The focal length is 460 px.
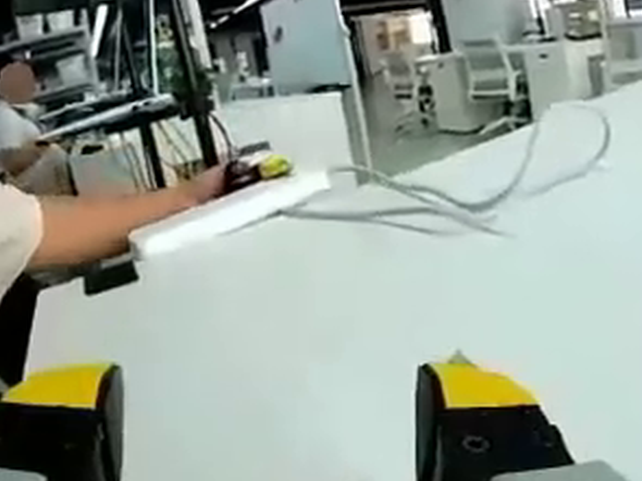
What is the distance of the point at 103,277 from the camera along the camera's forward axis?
0.370 m

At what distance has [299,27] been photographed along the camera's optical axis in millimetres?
2424

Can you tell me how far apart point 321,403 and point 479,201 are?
0.262m

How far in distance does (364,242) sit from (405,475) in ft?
0.742

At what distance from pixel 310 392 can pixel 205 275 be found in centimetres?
17.7

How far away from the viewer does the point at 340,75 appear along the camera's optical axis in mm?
2254

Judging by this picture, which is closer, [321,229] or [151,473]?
[151,473]

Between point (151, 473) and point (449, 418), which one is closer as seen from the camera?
point (449, 418)

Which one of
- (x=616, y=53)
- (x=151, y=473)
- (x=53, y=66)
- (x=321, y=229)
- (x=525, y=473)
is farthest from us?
(x=53, y=66)

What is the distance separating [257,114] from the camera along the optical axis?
72.06 inches

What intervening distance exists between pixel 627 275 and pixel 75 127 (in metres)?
0.815

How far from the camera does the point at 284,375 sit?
0.224 m

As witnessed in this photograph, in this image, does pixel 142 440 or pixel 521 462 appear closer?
pixel 521 462

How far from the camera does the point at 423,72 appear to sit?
4.317 metres

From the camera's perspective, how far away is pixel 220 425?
0.194 meters

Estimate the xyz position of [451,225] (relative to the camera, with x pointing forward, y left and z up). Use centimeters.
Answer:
(35.9, -10.5, 1.0)

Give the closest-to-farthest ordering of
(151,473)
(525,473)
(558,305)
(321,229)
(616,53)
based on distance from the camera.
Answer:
1. (525,473)
2. (151,473)
3. (558,305)
4. (321,229)
5. (616,53)

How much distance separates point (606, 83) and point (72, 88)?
4839mm

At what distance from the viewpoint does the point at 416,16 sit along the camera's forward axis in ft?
16.954

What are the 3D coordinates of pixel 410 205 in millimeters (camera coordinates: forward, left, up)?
(420, -83, 31)

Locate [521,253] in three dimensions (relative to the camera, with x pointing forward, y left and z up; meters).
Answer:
(0.290, -0.135, -0.013)

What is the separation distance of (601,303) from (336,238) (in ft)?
0.732

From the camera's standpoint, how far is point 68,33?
378.8 cm
